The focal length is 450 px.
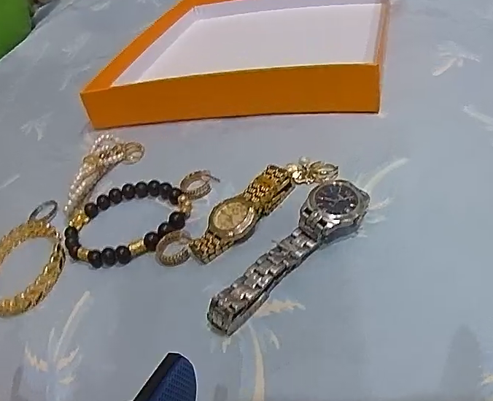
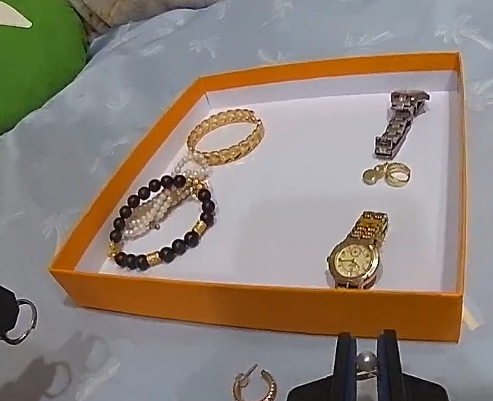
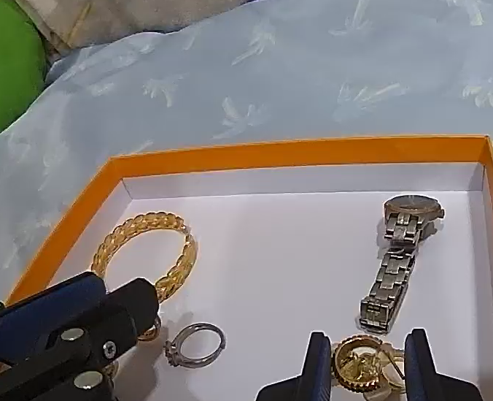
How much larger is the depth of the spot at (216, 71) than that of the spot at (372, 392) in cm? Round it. 23 cm.
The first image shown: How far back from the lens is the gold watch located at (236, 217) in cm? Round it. 20 cm.
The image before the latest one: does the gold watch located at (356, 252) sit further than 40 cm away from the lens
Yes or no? No.
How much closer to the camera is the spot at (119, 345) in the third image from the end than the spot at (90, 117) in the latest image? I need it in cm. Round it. 20 cm.
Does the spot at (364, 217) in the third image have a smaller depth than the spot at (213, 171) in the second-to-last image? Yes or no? Yes.
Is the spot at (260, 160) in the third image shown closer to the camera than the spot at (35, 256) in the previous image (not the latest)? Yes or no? Yes.
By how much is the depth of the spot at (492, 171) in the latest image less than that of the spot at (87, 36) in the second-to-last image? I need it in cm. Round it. 52 cm.
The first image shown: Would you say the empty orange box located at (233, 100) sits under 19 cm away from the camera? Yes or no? No.
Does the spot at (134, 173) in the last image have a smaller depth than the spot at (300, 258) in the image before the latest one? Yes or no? No.
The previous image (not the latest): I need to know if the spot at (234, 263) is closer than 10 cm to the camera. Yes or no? No.
